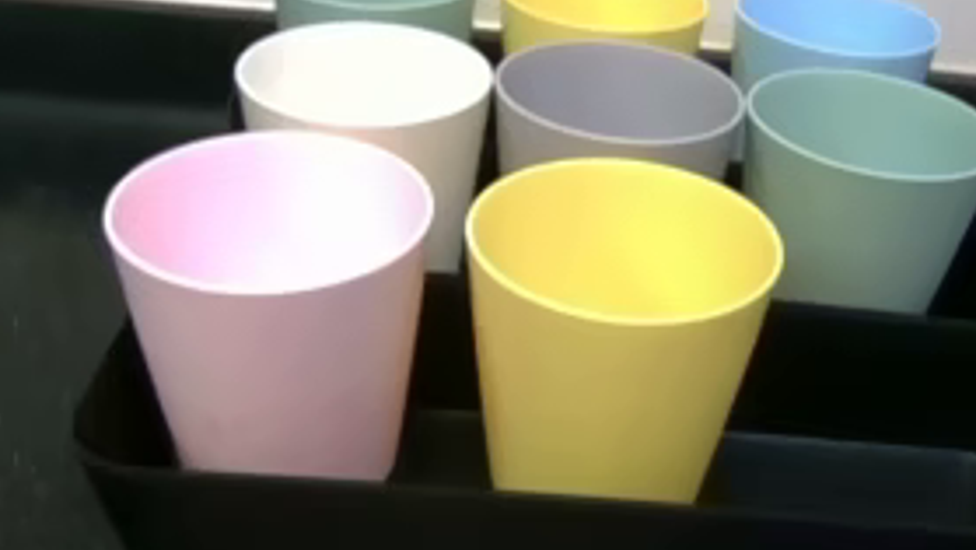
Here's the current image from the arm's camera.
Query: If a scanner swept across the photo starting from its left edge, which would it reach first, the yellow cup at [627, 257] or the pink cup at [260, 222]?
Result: the pink cup
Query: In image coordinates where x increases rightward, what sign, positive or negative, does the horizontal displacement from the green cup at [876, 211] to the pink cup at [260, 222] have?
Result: negative
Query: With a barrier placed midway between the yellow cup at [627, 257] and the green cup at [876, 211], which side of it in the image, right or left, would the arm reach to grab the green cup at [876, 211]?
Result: right
